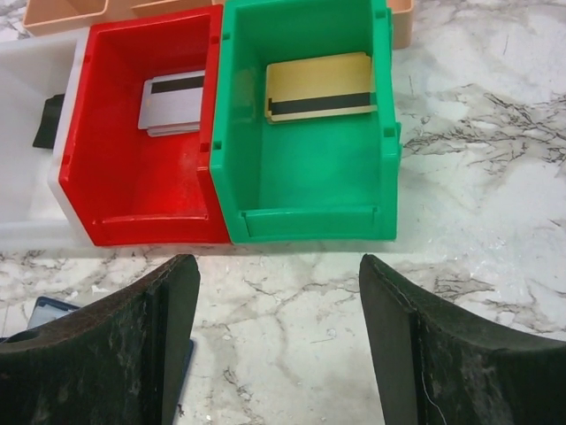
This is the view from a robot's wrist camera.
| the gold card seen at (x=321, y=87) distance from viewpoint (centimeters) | 32.6 |
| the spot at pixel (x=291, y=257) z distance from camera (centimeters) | 30.7 |
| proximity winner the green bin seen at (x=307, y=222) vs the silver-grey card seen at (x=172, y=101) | green bin |
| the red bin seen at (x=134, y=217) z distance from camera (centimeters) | 29.8 |
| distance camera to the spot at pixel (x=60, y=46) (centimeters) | 33.5 |
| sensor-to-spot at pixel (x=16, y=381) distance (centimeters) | 5.3 |
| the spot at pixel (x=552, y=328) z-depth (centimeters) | 24.9 |
